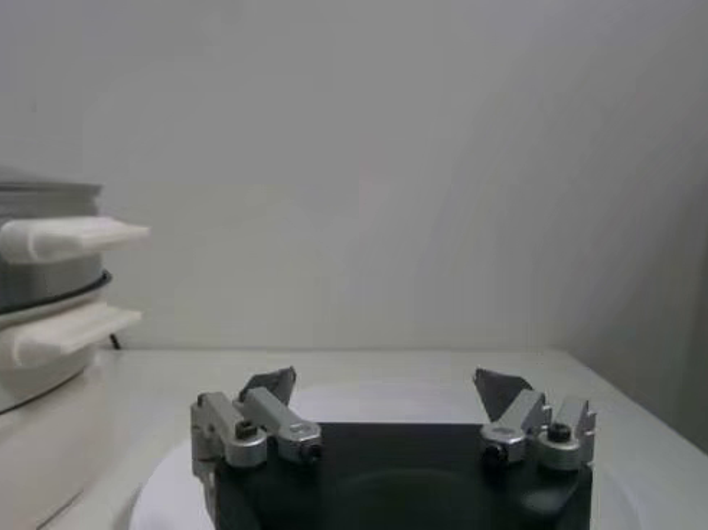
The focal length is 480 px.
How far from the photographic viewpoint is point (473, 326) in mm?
648

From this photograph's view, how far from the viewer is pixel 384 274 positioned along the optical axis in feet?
2.094

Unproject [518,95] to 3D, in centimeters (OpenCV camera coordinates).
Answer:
(20.9, -21.5, 60.2)

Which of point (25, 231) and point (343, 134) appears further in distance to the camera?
point (343, 134)

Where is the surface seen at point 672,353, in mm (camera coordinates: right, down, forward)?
(446, 124, 653)

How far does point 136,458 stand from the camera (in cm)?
38.2

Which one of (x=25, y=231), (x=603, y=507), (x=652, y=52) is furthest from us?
(x=652, y=52)

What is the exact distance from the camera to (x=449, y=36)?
59.2 centimetres

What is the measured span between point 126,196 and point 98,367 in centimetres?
33.3

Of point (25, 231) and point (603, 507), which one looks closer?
point (25, 231)

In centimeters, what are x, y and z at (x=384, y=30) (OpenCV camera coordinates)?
(3.8, -29.0, 59.2)

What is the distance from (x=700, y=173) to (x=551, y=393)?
0.375 meters

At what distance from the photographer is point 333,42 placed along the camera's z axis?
596 millimetres

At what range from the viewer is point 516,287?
0.639 metres

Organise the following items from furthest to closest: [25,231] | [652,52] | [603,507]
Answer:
[652,52] > [603,507] > [25,231]

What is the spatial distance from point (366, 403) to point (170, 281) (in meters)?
0.343

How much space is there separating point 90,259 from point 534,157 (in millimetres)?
519

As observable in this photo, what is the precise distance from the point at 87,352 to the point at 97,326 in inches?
2.04

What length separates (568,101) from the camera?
1.978 ft

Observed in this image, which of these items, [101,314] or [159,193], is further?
[159,193]

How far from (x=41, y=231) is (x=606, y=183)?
0.621 m

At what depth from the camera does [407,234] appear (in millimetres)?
630

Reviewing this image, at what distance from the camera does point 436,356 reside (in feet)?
2.032
